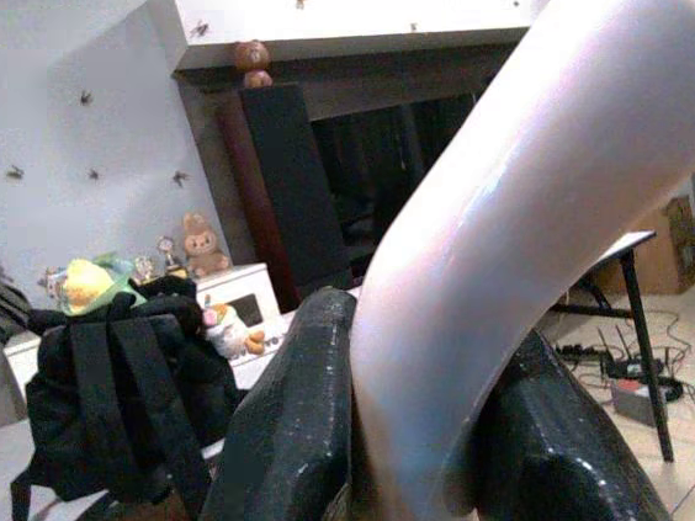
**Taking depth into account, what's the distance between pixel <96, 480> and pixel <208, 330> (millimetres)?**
239 millimetres

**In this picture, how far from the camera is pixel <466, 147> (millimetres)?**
It's 62 millimetres away.

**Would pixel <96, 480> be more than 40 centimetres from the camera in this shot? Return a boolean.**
True

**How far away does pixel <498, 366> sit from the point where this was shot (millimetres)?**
I'd estimate 63 millimetres.

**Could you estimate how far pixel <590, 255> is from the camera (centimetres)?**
Around 6.0 centimetres.

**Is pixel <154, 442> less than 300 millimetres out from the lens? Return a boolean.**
False

